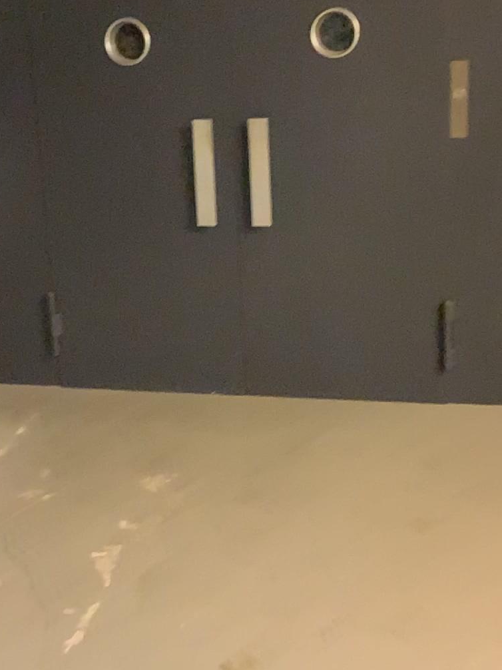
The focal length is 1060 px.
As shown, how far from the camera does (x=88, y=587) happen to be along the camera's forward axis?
3139 mm

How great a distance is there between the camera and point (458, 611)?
2.93 meters

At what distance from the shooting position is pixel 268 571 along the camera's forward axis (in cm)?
318

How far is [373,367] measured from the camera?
454 centimetres

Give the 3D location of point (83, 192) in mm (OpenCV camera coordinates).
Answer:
(-733, -625, 4644)

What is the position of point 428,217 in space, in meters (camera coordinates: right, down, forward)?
(0.72, -0.48, 4.29)

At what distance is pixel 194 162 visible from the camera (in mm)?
4434

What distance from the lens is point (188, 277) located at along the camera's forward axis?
4.62 m

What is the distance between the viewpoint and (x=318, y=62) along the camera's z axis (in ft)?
13.9

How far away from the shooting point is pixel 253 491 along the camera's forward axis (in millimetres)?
3739

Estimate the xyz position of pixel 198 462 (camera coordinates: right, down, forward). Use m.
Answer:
(-0.20, 0.47, 4.02)

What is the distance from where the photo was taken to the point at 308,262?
4.47 metres
